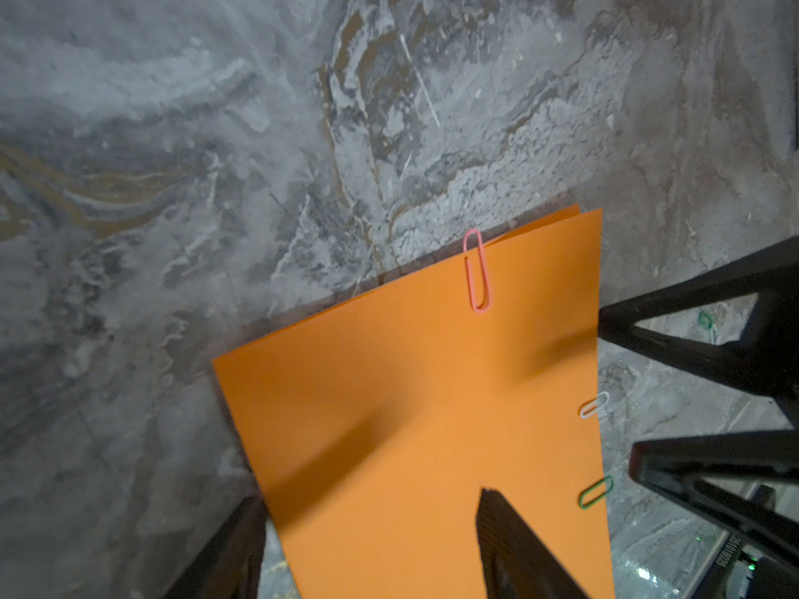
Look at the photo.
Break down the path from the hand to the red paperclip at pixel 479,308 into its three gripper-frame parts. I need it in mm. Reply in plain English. Should be 37 mm to the right, 30 mm up and 49 mm forward.
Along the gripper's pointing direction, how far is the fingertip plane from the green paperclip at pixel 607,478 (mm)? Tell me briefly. About 70 mm.
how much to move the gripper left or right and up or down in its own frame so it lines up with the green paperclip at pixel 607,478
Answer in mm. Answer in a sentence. In the gripper's own frame, pointing the fingers straight at the green paperclip at pixel 607,478 calls for a shift of 126 mm to the right and 77 mm down.
